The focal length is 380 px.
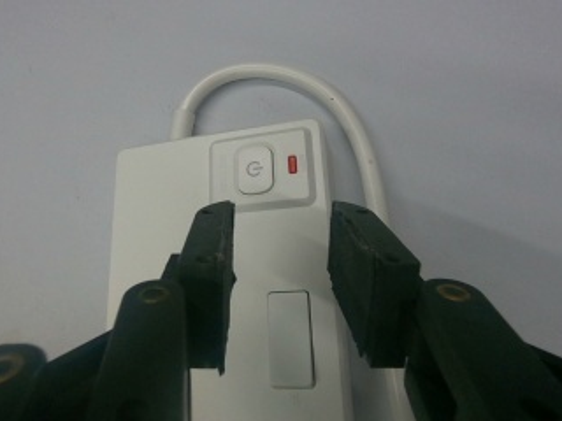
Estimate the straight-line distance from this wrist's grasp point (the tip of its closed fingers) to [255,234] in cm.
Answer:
1.9

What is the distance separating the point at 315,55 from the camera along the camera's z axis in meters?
0.173

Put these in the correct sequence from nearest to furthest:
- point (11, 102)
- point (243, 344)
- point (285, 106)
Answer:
1. point (243, 344)
2. point (285, 106)
3. point (11, 102)

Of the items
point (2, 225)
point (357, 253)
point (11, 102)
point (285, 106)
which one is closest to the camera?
point (357, 253)

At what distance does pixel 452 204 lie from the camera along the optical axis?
0.144 metres

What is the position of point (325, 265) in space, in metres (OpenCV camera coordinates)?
(0.014, 0.018, 0.123)

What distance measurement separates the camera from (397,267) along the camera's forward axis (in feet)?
0.239

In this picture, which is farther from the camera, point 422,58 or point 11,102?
point 11,102

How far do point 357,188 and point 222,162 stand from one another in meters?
0.054

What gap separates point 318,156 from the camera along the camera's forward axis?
13.3 centimetres

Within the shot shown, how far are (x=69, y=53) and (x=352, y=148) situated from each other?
0.177m

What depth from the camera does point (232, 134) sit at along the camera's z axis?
0.141m

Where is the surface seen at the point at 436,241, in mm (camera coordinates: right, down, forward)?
(55, 11, 142)

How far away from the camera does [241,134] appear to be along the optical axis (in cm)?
14.0

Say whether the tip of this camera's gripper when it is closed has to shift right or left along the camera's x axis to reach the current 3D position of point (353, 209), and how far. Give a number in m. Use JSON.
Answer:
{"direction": "right", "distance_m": 0.019}

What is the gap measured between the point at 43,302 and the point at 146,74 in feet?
0.410

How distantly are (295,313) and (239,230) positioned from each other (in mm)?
33

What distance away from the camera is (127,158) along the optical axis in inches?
5.95

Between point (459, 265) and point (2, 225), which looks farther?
point (2, 225)

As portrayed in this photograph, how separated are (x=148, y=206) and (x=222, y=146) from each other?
3.7cm

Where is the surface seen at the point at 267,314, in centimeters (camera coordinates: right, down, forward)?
(-0.4, 3.3, 12.2)

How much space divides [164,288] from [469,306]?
0.180 ft

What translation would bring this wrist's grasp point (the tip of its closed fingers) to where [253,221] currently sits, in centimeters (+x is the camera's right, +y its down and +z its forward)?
(-0.9, -0.2, 1.9)

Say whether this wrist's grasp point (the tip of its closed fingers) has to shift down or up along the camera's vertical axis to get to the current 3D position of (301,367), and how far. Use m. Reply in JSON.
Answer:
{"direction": "down", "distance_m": 0.041}

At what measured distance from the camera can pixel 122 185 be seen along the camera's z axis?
0.489 ft

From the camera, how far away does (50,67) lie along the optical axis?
0.214m

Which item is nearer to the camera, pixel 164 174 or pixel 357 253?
pixel 357 253
